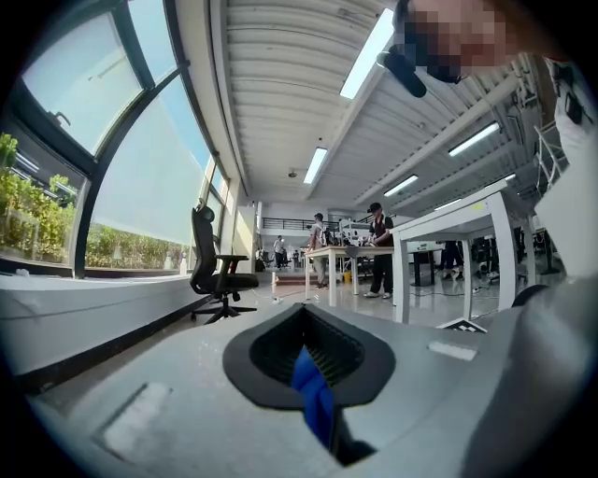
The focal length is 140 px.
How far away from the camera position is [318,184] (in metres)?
3.96

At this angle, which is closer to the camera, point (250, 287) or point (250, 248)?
point (250, 287)

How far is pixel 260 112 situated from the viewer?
1768 millimetres

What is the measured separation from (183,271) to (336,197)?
4.57 metres

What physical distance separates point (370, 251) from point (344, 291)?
143.9 centimetres

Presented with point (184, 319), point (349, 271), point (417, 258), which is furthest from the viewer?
point (349, 271)

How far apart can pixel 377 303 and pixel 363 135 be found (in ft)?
9.20

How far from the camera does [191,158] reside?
60.75 inches

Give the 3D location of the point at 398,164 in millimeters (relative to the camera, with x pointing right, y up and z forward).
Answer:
(2356, 1699, 2828)

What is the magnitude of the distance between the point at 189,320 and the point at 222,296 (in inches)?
16.42

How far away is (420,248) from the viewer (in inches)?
98.93

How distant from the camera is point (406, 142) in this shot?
6.999ft

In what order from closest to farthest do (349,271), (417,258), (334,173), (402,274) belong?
(402,274)
(417,258)
(334,173)
(349,271)

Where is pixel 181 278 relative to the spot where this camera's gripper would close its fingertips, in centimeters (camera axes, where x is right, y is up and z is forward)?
(-118.3, -38.1, 100.8)

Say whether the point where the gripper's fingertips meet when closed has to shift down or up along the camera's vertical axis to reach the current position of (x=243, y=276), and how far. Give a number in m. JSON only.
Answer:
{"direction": "down", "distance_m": 0.275}

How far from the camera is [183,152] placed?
52.98 inches

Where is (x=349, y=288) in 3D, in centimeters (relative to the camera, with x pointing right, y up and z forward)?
(106.9, -117.2, 290.4)

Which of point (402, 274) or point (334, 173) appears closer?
point (402, 274)

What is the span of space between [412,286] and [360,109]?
325.9 cm

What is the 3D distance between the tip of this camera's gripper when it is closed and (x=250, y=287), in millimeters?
1053

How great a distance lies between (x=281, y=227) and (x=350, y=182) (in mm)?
2592

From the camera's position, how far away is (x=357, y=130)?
207.4 centimetres

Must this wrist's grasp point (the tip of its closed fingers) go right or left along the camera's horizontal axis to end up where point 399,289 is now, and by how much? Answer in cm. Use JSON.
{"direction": "right", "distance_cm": 48.3}

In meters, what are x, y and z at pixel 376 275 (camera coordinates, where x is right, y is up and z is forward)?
(1.178, -0.650, 2.031)

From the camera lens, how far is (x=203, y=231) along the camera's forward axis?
1.08m

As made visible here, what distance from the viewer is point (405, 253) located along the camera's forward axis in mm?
618

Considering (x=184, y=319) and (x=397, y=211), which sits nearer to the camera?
(x=184, y=319)
